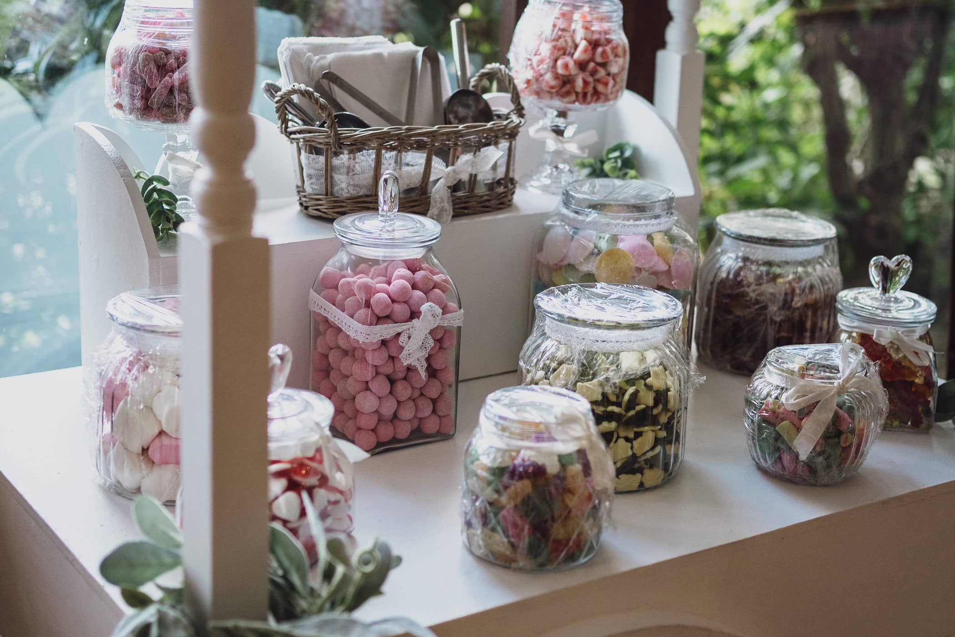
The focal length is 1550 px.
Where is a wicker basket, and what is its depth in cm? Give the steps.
Position in the image: (401, 146)
Edges: (296, 156), (512, 150)
Apparent span = √((512 - 296)² + (156 - 150)²) = 216 px
Real span ≈ 21.5 cm
Depth = focal length × real span / apparent span = 1550 × 21.5 / 216 = 154.3 cm
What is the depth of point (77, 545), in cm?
127.6
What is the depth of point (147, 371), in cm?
132.4
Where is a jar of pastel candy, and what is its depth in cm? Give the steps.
Position in the image: (386, 329)
Edges: (382, 178), (392, 447)
Apparent span = √((392 - 382)² + (447 - 178)²) = 269 px
Real span ≈ 25.0 cm
Depth = focal length × real span / apparent span = 1550 × 25.0 / 269 = 144.1 cm
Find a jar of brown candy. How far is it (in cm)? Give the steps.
Position in the image: (895, 340)
Edges: (872, 260), (922, 430)
Apparent span = √((922 - 872)² + (430 - 260)²) = 177 px
Real span ≈ 17.4 cm
Depth = focal length × real span / apparent span = 1550 × 17.4 / 177 = 152.4 cm
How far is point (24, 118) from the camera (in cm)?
171.9
